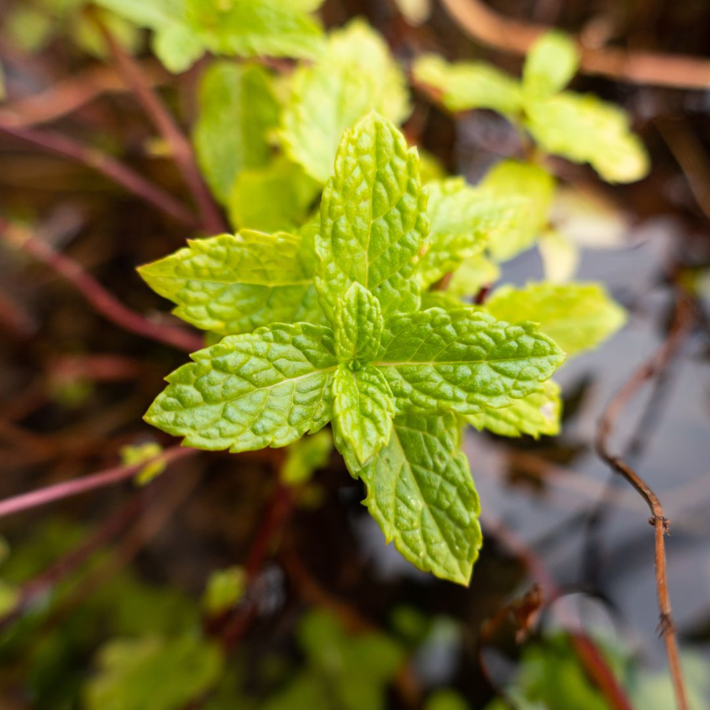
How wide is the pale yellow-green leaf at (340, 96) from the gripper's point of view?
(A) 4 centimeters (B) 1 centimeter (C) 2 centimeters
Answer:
(C) 2 centimeters
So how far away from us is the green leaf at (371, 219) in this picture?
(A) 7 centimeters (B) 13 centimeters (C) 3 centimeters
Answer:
(B) 13 centimeters
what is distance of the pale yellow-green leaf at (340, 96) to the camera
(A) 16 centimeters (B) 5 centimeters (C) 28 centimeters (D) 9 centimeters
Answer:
(A) 16 centimeters
